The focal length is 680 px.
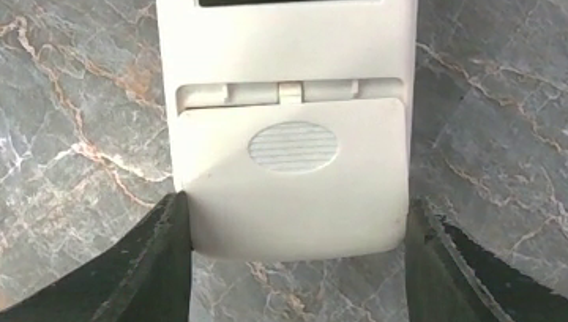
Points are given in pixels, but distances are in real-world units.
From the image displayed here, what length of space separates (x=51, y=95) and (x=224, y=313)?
90 mm

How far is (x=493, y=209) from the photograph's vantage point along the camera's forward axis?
0.681 ft

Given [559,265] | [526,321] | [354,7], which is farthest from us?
[559,265]

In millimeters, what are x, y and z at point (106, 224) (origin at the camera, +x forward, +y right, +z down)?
(219, -56, 20)

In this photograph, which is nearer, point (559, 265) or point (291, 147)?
point (291, 147)

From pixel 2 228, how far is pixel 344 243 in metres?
0.12

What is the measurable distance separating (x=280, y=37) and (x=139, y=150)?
0.10 metres

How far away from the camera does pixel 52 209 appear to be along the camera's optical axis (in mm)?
221

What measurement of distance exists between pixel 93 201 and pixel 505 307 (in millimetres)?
161

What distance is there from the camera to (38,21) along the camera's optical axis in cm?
22.8

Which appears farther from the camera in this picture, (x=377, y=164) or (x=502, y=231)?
(x=502, y=231)

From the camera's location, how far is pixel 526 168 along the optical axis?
0.682 feet

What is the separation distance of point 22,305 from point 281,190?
6.9 centimetres

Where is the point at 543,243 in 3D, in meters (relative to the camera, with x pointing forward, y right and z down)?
(0.205, 0.079, 0.025)

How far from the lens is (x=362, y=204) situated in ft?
0.50

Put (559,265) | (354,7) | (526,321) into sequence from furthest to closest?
(559,265) → (354,7) → (526,321)

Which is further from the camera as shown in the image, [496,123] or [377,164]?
[496,123]

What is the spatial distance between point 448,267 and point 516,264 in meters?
0.12

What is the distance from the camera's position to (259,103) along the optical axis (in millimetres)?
144

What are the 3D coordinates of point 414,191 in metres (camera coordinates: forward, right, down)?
(0.210, 0.040, 0.009)

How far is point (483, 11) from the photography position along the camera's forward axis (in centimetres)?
21.4

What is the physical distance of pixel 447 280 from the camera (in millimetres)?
98

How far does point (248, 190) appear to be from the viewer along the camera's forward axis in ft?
0.49
